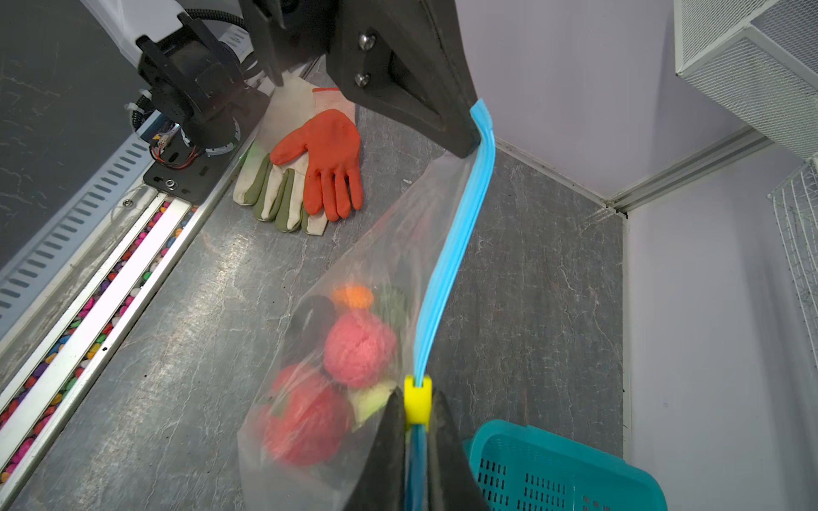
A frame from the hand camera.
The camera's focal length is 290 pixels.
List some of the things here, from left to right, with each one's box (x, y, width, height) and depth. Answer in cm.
1. orange glove: [270, 109, 93, 112]; 44.6 cm
2. teal plastic basket: [464, 420, 203, 91]; 39.9 cm

